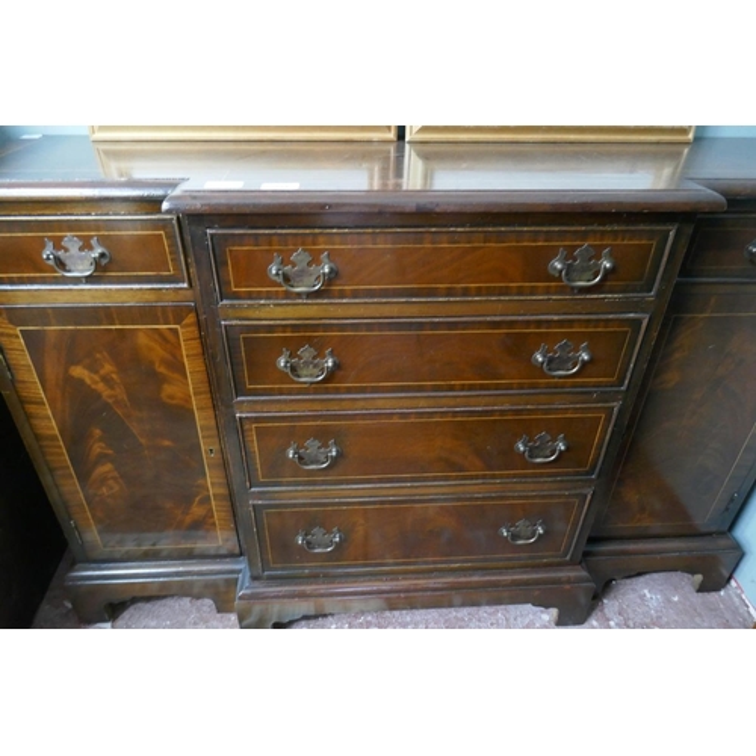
**Question:** How far does the central bank of drawer at x=440, y=263 lie from the point of view of this shot?
[A] 36.0 inches [B] 72.5 inches [C] 146.1 inches [D] 294.4 inches
**Answer:** A

**Question:** Find out if the second drawer at x=431, y=357 is farther than 20 inches from the camera
[A] No [B] Yes
**Answer:** B

**Question:** What depth would a depth sensor at the camera report for the bottom drawer at x=421, y=534?
[A] 45.8 inches [B] 79.5 inches [C] 26.3 inches [D] 138.2 inches
**Answer:** A

**Question:** Depth comparison between the wooden picture frame at x=244, y=132 and the ornate brass handle at x=303, y=272: which is farther?
[A] the ornate brass handle [B] the wooden picture frame
**Answer:** B

**Question:** ok so the spot at pixel x=200, y=433 and the spot at pixel x=327, y=253, which one is further away from the camera in this shot
[A] the spot at pixel x=200, y=433 [B] the spot at pixel x=327, y=253
**Answer:** A

**Question:** Could you estimate how far the spot at pixel x=58, y=607 is from the camera?
[A] 130.8 inches [B] 81.0 inches [C] 50.2 inches
**Answer:** C

**Question:** Find the depth of the spot at pixel x=415, y=132.
[A] 44.1 inches [B] 197.6 inches [C] 418.0 inches [D] 93.4 inches
**Answer:** A

**Question:** Any idea how far the wooden picture frame at x=244, y=132 is from the central bank of drawer at x=440, y=263?
[A] 8.1 inches [B] 16.4 inches
**Answer:** B

